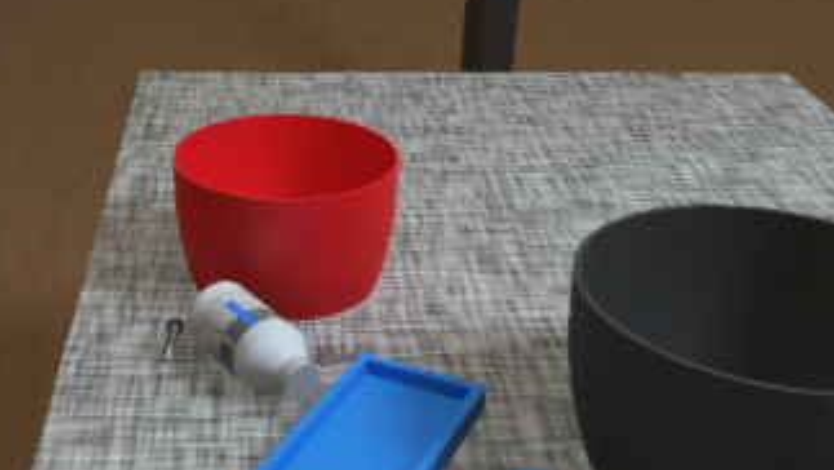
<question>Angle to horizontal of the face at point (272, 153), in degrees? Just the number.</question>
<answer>88</answer>
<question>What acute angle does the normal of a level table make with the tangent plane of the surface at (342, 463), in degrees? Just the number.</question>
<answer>90</answer>
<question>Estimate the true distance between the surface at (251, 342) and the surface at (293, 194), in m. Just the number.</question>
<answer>0.28</answer>
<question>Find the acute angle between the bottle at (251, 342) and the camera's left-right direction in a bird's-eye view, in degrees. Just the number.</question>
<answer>51</answer>
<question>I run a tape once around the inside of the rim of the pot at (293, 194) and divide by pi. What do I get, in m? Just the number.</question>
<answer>0.18</answer>
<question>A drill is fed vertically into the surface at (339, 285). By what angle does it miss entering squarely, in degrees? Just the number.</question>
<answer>78</answer>
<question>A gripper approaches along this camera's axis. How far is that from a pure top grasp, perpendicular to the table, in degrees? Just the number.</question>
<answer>64</answer>
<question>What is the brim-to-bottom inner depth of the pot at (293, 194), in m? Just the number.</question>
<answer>0.11</answer>
